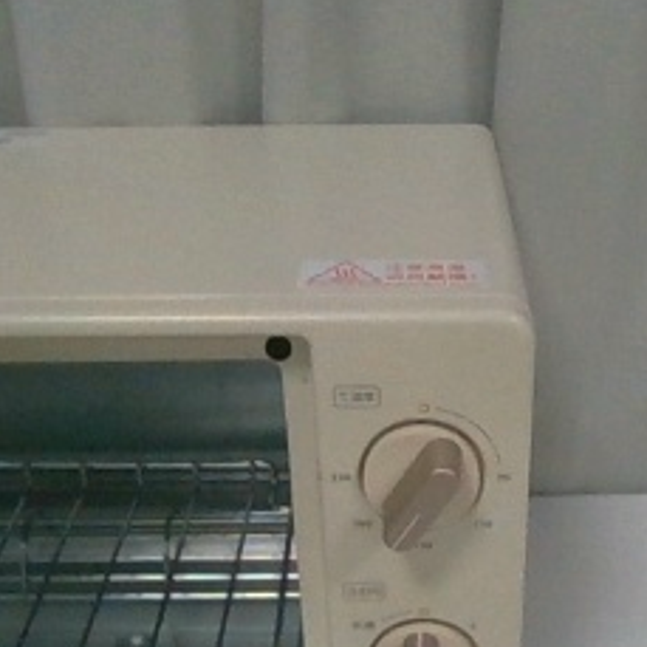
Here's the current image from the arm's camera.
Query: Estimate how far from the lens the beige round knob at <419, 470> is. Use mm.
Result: 327
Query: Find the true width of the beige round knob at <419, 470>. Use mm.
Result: 35
